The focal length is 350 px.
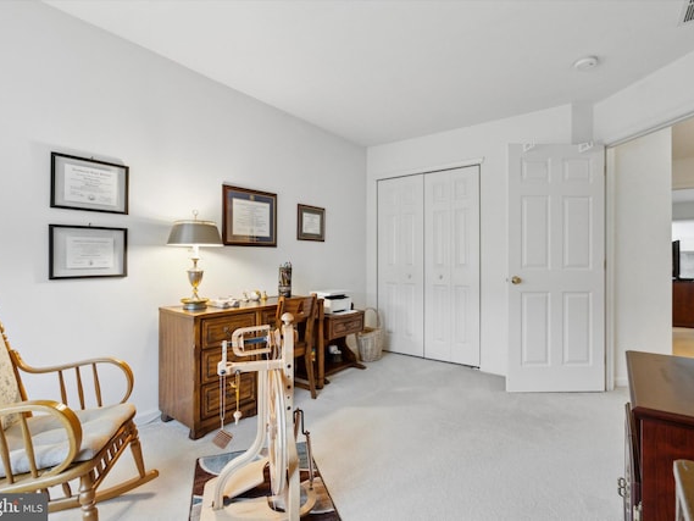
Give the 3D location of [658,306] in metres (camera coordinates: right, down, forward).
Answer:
(2.76, 0.41, 3.04)

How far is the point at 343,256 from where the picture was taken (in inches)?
160

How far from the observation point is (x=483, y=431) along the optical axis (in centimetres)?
226

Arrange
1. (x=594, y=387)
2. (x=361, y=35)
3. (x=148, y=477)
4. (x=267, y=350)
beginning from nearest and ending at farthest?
1. (x=267, y=350)
2. (x=148, y=477)
3. (x=361, y=35)
4. (x=594, y=387)

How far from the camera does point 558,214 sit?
2.99 m

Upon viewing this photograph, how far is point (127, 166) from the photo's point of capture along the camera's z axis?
7.59 ft

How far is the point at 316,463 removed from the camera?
1912mm

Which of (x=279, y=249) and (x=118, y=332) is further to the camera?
(x=279, y=249)

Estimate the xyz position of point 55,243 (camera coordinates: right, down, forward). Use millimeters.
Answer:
(-1658, -97, 2019)

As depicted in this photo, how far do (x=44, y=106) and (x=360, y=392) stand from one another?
285 cm

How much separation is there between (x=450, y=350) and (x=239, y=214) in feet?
8.49

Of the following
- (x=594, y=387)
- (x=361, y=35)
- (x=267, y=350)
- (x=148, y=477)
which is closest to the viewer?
(x=267, y=350)

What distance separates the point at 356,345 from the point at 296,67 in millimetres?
2774

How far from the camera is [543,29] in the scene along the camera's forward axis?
2111mm

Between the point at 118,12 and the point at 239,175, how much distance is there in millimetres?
1247

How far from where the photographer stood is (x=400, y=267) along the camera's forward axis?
4148 mm

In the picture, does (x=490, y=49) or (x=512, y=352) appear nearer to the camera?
(x=490, y=49)

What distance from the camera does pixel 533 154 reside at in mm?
2999

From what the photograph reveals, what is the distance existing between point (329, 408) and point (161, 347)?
1.28m

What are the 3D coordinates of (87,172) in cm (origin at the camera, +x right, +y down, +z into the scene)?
(-156, -53, 213)

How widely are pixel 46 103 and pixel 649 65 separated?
3.91 metres

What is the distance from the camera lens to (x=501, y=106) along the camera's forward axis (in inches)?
125

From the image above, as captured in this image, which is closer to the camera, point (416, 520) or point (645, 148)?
point (416, 520)
